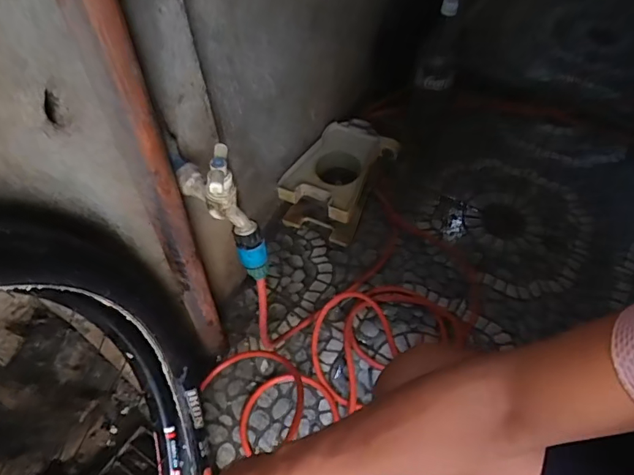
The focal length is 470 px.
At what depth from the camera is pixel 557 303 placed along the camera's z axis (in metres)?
0.889

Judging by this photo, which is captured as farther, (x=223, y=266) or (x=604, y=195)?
(x=604, y=195)

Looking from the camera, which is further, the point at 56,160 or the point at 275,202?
the point at 275,202

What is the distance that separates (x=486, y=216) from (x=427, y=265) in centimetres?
19.2

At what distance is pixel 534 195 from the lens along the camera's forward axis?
1046 millimetres

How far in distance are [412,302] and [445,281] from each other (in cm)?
9.2

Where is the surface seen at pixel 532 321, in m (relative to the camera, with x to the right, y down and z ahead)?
(0.403, 0.157, 0.881)

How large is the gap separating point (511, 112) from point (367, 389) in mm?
823

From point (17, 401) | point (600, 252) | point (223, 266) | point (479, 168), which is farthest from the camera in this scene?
point (479, 168)

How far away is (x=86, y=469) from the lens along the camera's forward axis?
775mm

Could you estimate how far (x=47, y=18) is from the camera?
0.380 m

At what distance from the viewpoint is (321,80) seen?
3.285 ft

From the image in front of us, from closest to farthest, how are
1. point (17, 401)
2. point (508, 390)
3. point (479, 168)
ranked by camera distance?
1. point (508, 390)
2. point (17, 401)
3. point (479, 168)

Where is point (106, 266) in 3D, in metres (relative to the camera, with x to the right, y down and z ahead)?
(-0.233, 0.032, 0.518)

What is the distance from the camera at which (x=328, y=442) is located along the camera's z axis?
0.452 m

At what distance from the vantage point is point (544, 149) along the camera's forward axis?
3.724 ft

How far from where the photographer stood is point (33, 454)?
60.4 centimetres

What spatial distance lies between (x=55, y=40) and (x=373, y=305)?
65.7cm

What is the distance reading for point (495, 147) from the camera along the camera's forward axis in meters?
1.144

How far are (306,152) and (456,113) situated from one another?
0.506 metres

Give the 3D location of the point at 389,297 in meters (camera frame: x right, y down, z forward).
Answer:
(0.141, 0.115, 0.906)

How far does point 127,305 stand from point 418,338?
20.89 inches

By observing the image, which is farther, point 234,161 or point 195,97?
point 234,161
